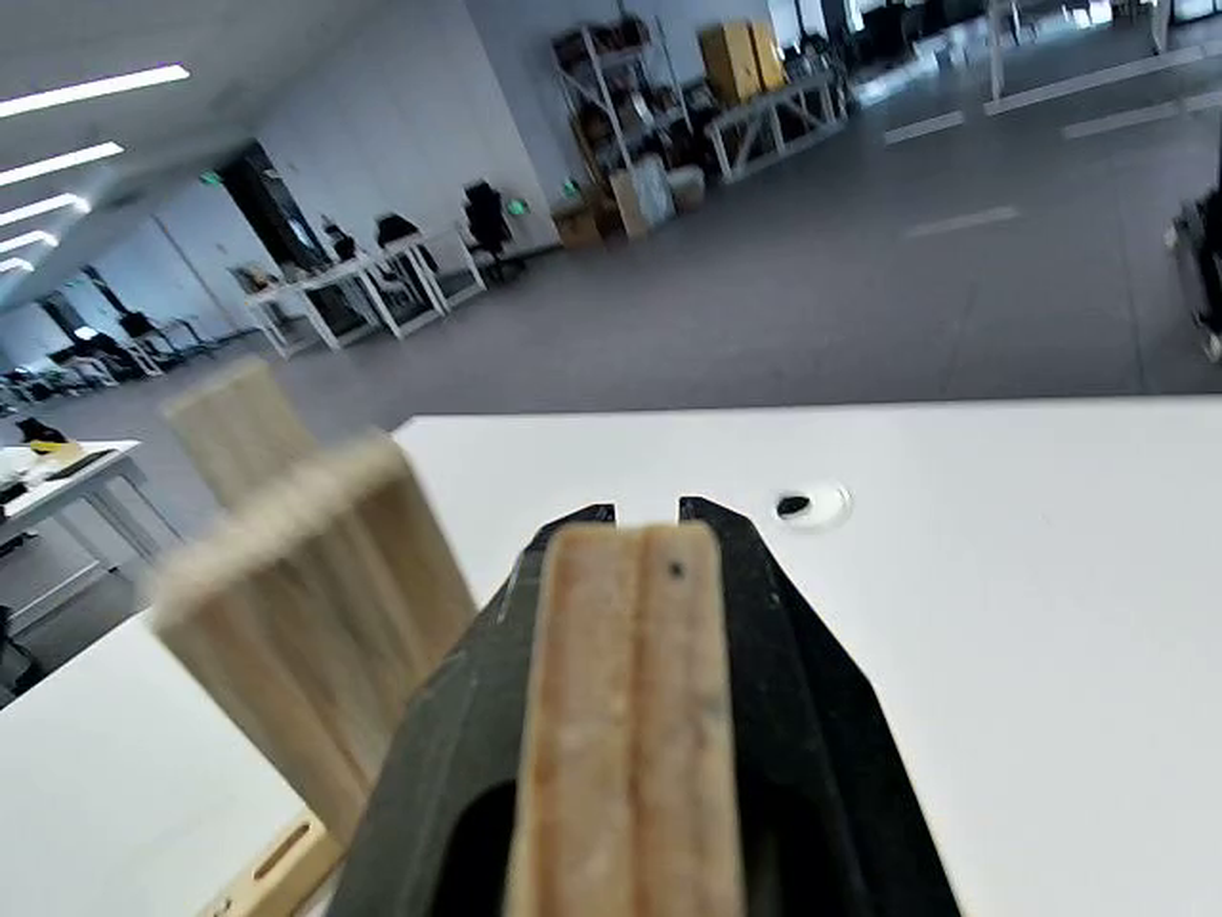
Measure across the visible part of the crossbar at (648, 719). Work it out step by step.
Actual size ≈ 1.8 cm
Edge pixels: (526, 719), (732, 719)
Apparent size = 732 - 526 = 206 px
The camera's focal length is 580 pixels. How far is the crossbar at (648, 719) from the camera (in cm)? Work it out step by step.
Depth = focal length · actual size / apparent size = 580 · 1.8 / 206 = 5.1 cm
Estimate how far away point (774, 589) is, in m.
0.064
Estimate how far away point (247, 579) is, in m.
0.147
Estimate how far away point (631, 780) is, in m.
0.047
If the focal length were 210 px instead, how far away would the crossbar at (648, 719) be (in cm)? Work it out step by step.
Depth = focal length · actual size / apparent size = 210 · 1.8 / 206 = 1.8 cm
